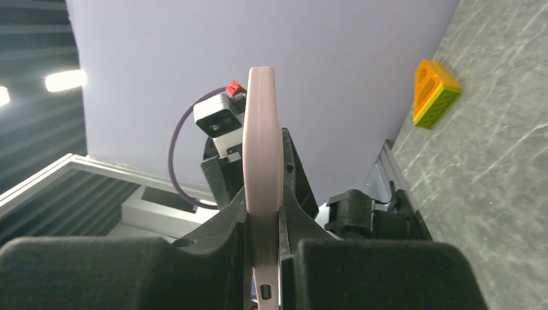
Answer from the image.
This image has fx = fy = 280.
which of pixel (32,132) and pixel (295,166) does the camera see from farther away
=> Pixel (32,132)
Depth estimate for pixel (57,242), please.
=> 0.1 feet
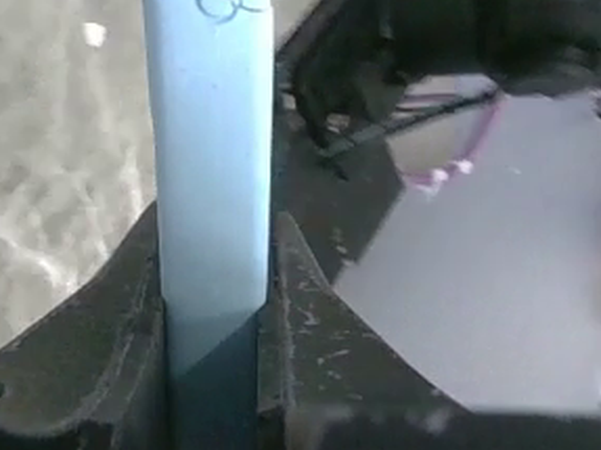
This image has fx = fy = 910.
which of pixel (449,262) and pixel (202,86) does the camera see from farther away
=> Pixel (449,262)
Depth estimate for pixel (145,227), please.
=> 0.4 feet
